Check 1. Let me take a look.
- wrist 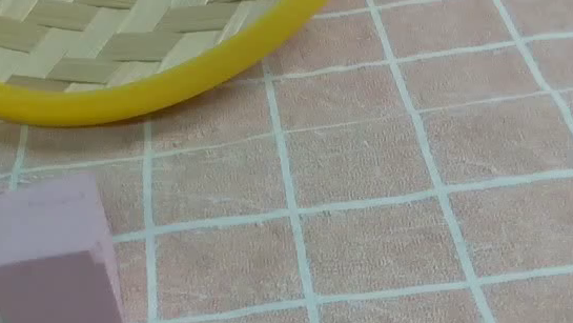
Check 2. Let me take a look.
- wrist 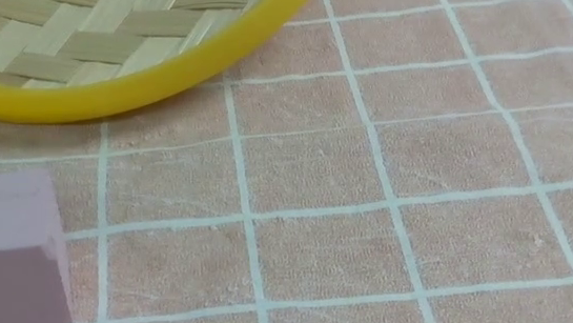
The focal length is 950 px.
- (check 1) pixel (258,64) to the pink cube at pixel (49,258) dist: 0.149 metres
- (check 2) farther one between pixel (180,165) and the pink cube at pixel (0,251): Pixel (180,165)
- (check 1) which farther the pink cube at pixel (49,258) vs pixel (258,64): Pixel (258,64)
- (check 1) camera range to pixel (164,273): 0.297 metres
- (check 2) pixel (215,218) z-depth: 0.313 metres
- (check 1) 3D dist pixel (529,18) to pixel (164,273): 0.186 metres
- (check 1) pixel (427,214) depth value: 0.308 metres
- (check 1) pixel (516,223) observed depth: 0.302 metres
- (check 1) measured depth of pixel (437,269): 0.289 metres
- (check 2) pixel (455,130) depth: 0.346 metres
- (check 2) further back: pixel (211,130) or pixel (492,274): Pixel (211,130)
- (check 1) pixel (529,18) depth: 0.390 metres
